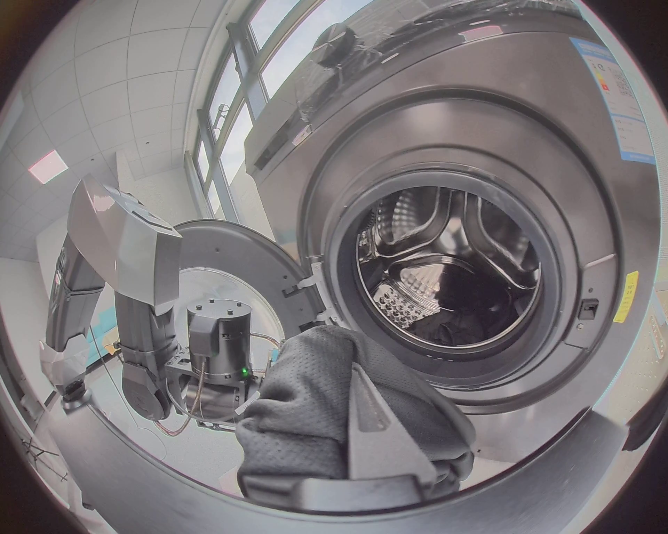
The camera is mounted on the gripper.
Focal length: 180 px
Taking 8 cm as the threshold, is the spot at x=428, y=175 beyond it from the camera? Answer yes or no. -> Yes.
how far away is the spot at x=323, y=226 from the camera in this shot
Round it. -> 28 cm.
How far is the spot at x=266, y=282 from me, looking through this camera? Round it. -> 30 cm.
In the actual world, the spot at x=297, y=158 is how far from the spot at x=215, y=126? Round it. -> 256 cm.
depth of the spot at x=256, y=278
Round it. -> 30 cm.
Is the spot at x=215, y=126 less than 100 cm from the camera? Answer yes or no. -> No.
